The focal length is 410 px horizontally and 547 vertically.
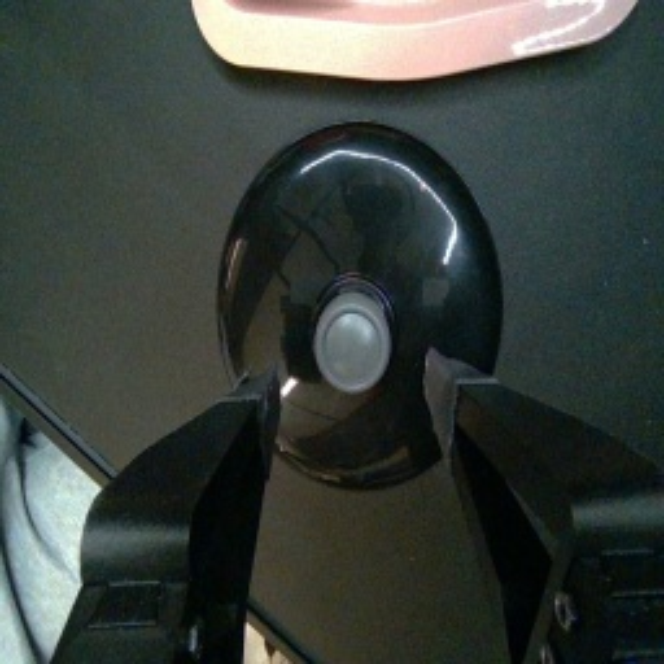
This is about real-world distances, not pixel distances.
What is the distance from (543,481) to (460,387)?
0.039 meters

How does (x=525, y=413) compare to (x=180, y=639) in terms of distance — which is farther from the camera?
(x=525, y=413)

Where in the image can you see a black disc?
(351,229)

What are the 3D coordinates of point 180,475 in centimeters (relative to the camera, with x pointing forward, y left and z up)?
(8.0, 3.0, -2.2)

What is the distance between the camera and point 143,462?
0.275ft

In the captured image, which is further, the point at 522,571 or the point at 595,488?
the point at 522,571

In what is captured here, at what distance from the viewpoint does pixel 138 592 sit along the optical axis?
0.070 metres

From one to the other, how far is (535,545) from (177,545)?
88 millimetres

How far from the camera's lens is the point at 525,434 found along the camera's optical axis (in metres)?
0.088

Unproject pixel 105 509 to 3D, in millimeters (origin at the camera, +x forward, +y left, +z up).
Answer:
(72, 41, -24)

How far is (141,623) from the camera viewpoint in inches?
2.60

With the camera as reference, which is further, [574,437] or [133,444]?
[133,444]

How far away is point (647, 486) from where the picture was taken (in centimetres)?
7.2

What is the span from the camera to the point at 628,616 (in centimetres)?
6.4

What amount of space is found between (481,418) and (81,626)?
0.089 metres

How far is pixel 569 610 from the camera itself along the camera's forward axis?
73 mm

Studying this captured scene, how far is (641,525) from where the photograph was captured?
71 millimetres
